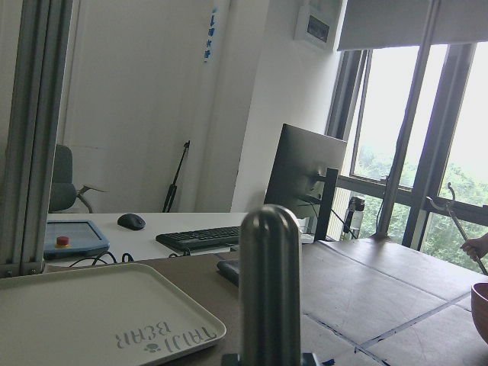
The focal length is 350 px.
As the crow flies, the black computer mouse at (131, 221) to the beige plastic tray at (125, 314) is 79 centimetres.
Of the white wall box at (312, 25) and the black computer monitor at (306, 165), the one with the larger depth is the white wall box.
